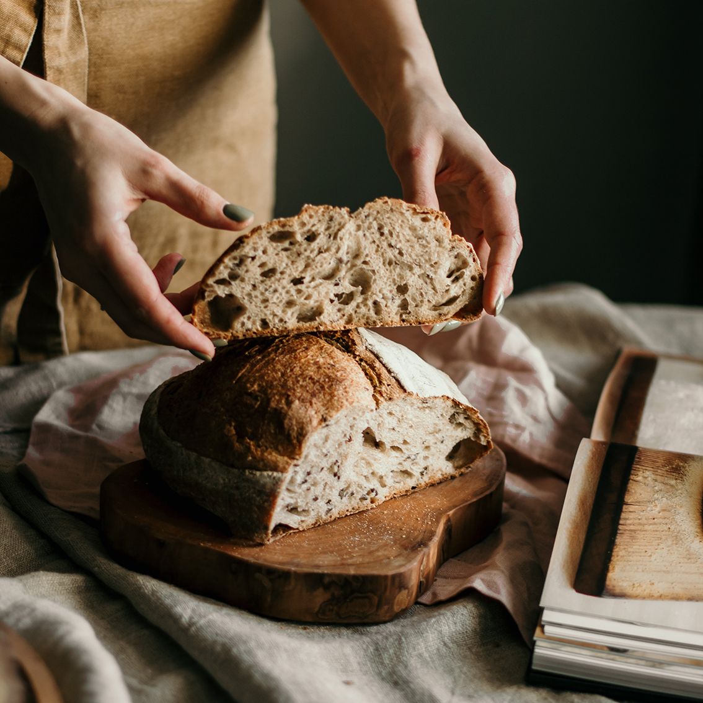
Along the optical axis, the surface at (x=166, y=87) lies beyond the surface at (x=336, y=516) by 24.2 cm.
From the viewpoint of this photo, the wooden board at (x=305, y=558) is 77.4 cm away.
As the crow flies, the surface at (x=166, y=87) to the wooden board at (x=305, y=558) is 46.2 cm.
The surface at (x=413, y=423) appears at a camera distance of 84.8 cm.
